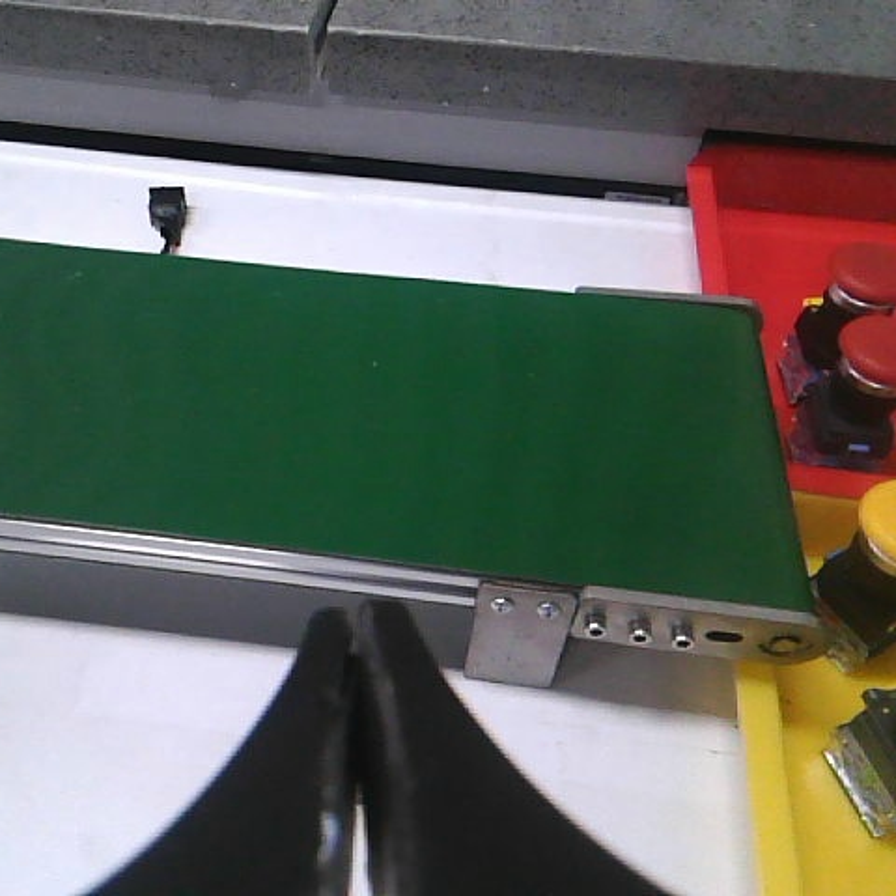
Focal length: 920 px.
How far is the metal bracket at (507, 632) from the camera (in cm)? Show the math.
Physical size: about 3.3 cm
Edge pixels: (473, 627), (567, 642)
Size in pixels = sqrt((567 - 473)^2 + (642 - 627)^2) = 95 px
Distance from the camera = focal length * physical size / size in pixels = 920 * 3.3 / 95 = 32.0 cm
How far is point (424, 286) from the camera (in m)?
0.405
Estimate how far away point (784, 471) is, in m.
0.344
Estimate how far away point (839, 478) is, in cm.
38.2
